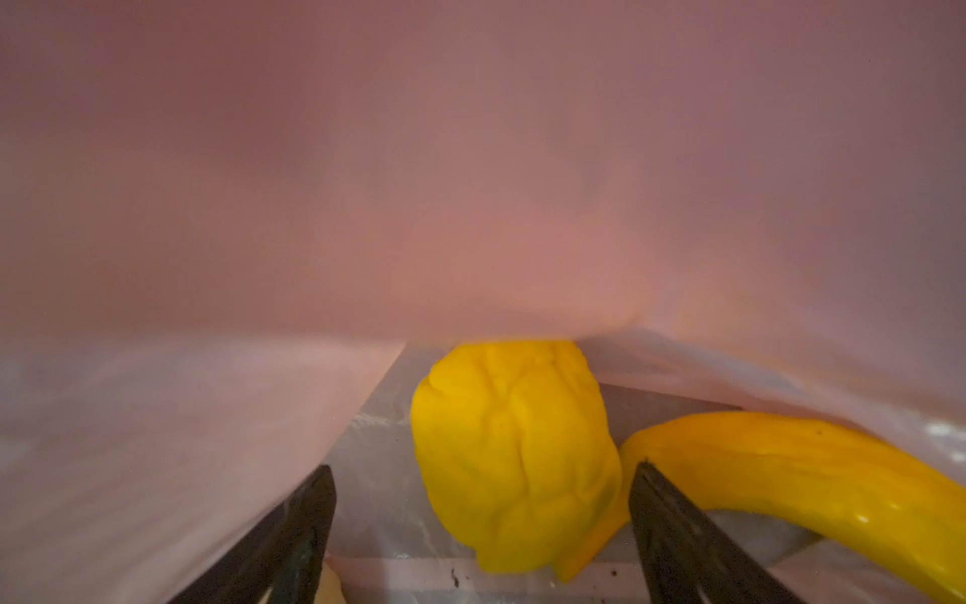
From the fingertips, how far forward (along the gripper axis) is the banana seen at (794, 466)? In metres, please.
0.007 metres
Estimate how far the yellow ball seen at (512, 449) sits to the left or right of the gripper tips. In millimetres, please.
right 10 millimetres
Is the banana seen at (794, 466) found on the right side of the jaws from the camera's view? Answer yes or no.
yes
